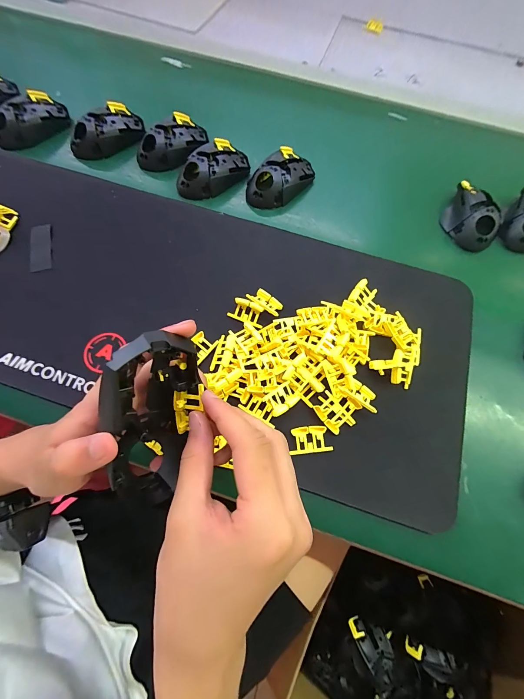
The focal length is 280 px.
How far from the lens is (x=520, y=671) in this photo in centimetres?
52.0

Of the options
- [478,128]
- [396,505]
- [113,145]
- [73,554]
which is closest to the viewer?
[396,505]

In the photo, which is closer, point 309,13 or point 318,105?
point 318,105

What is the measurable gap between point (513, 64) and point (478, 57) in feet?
0.277

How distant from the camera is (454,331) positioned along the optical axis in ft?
1.096

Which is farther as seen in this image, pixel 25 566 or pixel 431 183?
pixel 431 183

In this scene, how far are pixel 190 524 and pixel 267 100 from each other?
75.4 cm

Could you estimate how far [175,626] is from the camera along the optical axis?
14.0cm

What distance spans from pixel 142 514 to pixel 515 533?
44.7 cm

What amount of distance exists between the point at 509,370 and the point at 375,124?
52.8 cm

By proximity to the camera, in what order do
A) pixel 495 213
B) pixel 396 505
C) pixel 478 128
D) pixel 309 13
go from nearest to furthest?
pixel 396 505 < pixel 495 213 < pixel 478 128 < pixel 309 13

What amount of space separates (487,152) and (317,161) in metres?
0.349

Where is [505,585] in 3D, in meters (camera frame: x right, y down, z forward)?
(0.224, 0.218, 0.256)

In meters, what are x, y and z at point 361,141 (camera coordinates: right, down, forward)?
(0.211, -0.442, 0.590)

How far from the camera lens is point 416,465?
0.944 ft

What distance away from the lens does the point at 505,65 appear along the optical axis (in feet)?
2.065

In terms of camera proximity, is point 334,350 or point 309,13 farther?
point 309,13

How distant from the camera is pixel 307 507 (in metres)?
0.276

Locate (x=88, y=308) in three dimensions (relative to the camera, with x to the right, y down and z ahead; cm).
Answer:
(-32.1, -7.6, 51.4)

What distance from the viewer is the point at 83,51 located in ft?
1.837

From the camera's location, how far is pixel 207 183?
39.8 centimetres

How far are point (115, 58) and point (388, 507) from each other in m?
0.867

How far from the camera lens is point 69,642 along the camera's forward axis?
261 millimetres
